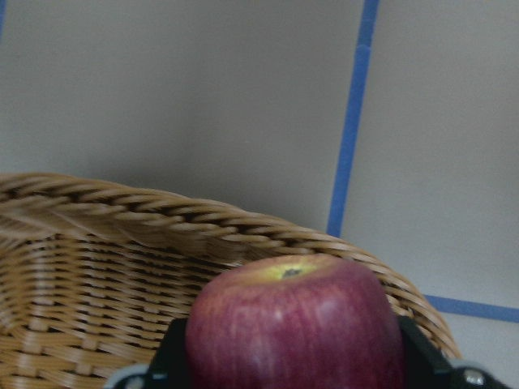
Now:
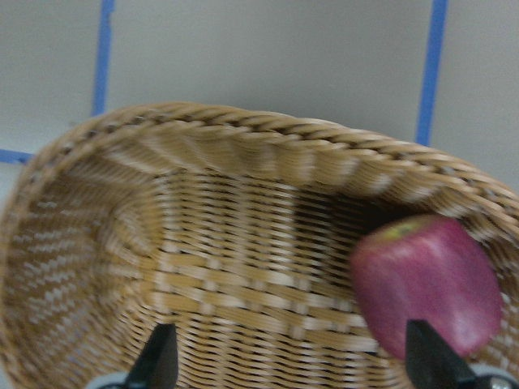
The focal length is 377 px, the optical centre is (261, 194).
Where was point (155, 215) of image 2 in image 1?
[22, 287]
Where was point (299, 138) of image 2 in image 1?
[184, 221]
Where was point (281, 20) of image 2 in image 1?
[185, 74]
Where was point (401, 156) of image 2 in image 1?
[295, 243]
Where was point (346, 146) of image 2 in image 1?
[235, 230]
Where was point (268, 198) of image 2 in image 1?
[159, 269]
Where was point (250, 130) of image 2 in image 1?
[127, 209]
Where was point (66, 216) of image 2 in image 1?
out of view
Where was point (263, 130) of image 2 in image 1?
[142, 209]
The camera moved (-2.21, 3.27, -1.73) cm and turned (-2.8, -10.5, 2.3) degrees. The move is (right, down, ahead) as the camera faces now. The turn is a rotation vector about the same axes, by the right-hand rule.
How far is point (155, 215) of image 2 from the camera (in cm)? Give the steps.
Match in image 1: (22, 287)
Lens distortion: small
Corrected for the turn = (22, 287) rotated by (2.8, 10.5, -2.3) degrees = (115, 268)
Disparity in y = 268 - 215 = 53 px
Pixels from centre = 268 - 194 = 74 px
Depth = (focal length * move down - pixels from centre * move ahead) / disparity = (377 * 3.27 - 74 * (-1.73)) / 53 = (1232.79 - (-128.02)) / 53 = 1360.81 / 53 = 25.7 cm
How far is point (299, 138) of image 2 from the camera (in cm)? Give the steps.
Match in image 1: (184, 221)
Lens distortion: small
Corrected for the turn = (184, 221) rotated by (2.8, 10.5, -2.3) degrees = (255, 204)
Disparity in y = 204 - 138 = 66 px
Pixels from centre = 204 - 194 = 10 px
Depth = (focal length * move down - pixels from centre * move ahead) / disparity = (377 * 3.27 - 10 * (-1.73)) / 66 = (1232.79 - (-17.3)) / 66 = 1250.09 / 66 = 18.9 cm
